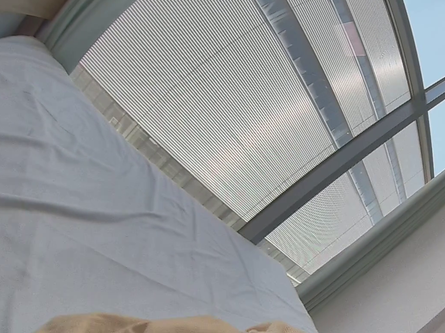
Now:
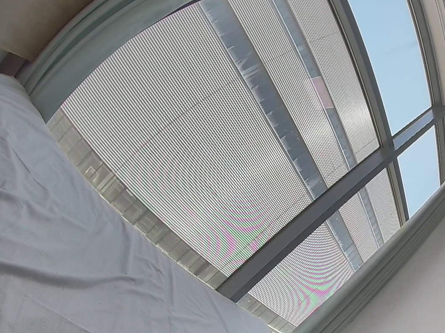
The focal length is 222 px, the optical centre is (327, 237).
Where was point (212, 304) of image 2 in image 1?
[233, 244]
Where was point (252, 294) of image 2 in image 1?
[271, 240]
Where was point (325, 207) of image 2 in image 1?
[349, 157]
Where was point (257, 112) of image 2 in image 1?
[284, 55]
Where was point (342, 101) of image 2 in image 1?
[374, 49]
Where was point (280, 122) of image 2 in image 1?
[307, 69]
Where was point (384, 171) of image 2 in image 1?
[413, 125]
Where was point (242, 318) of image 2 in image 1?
[261, 260]
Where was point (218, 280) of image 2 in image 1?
[239, 225]
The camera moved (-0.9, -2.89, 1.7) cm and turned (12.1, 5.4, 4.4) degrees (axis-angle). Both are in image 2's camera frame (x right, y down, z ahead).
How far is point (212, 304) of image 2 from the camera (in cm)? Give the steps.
In image 1: (233, 244)
Lens distortion: too large to triangulate
Estimated depth ≈ 98.3 cm
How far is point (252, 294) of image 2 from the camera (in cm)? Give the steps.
In image 1: (271, 240)
Lens distortion: small
With the camera's turn undone = (271, 240) rotated by (-12.1, -5.4, -4.4) degrees = (248, 294)
Shift in x = 248 - 252 = -4 px, too small to triangulate
Estimated depth ≈ 145.4 cm
